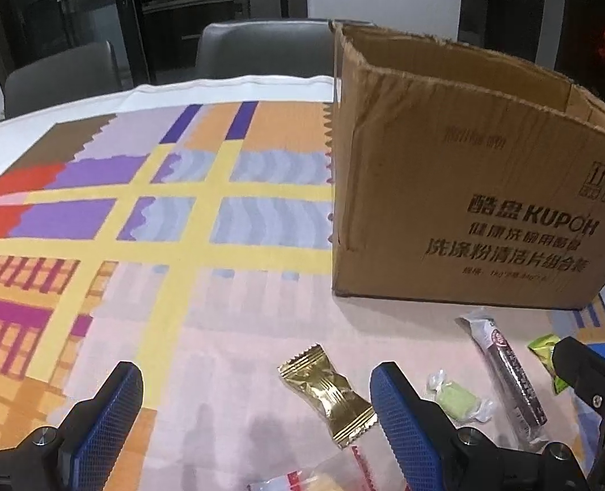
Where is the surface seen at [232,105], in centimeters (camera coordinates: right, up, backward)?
(-10.1, 21.5, -49.2)

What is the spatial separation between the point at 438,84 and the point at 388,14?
1281mm

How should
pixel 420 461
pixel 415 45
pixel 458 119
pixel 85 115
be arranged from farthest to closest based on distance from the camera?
1. pixel 85 115
2. pixel 415 45
3. pixel 458 119
4. pixel 420 461

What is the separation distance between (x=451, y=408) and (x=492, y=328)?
6.0cm

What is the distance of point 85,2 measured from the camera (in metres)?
2.033

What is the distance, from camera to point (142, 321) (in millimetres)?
215

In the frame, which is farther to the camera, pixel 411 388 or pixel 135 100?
pixel 135 100

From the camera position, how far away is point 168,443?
15.8 cm

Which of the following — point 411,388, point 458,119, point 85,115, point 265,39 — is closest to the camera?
point 411,388

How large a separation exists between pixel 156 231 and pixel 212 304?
99 mm

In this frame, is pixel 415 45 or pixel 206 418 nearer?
pixel 206 418

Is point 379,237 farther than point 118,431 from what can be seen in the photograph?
Yes

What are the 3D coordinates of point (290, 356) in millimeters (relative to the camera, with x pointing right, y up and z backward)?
(-6, -67, -203)

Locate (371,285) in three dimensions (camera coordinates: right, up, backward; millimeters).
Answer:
(45, -25, -222)

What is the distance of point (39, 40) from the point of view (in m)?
1.145

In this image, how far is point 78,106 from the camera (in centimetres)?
57.4

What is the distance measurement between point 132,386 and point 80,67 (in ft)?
2.855

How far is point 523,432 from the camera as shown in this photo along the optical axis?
0.163 metres

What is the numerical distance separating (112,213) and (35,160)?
0.264m

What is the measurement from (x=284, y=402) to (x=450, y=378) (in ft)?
0.341

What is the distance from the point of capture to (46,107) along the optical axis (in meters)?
0.653

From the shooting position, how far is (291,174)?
34.5 cm

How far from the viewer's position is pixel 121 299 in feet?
0.746
